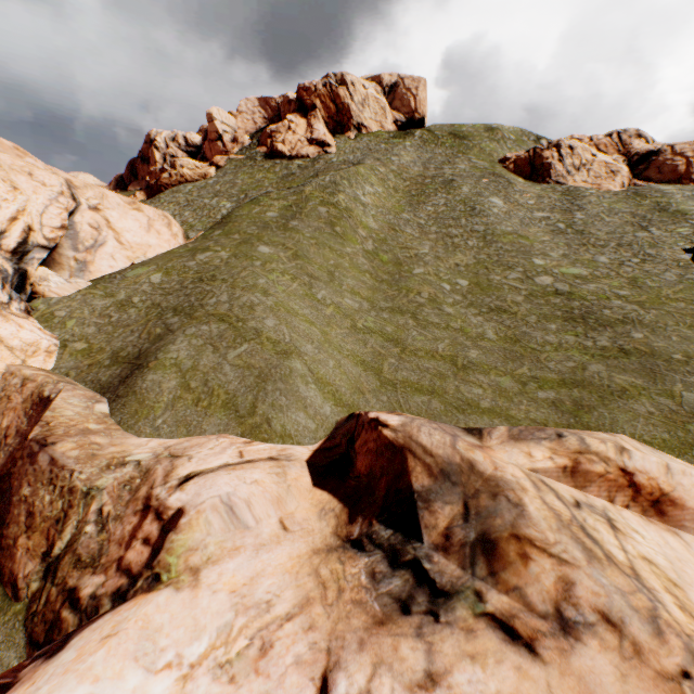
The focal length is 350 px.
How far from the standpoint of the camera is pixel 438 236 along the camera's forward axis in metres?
32.6

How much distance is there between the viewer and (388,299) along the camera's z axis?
23359 millimetres

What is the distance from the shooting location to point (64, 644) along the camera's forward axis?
21.2ft

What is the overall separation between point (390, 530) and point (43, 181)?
2589cm

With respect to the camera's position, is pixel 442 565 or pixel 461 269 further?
pixel 461 269

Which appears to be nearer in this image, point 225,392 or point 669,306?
point 225,392

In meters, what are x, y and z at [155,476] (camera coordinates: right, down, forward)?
(-5.40, 3.66, 9.80)

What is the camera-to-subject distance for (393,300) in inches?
917

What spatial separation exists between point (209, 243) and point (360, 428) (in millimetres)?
20443

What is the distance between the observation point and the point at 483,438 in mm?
11156

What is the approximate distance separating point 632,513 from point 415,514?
20.8 feet

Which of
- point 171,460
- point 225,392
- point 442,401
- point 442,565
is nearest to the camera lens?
point 442,565

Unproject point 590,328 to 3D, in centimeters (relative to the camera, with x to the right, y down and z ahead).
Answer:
(1383, -108, 1972)

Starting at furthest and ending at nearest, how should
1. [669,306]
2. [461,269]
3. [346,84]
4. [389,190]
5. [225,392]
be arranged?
[346,84], [389,190], [461,269], [669,306], [225,392]

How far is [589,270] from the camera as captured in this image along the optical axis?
2567cm

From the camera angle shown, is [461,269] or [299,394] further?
[461,269]

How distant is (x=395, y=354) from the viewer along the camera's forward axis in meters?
18.5

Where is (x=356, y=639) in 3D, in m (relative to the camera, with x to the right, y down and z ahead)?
(0.17, 5.34, 6.34)

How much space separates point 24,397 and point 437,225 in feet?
110

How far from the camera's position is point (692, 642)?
570 cm

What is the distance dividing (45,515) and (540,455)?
14.1 metres

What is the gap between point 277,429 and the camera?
12703 millimetres

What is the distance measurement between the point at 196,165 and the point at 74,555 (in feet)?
229
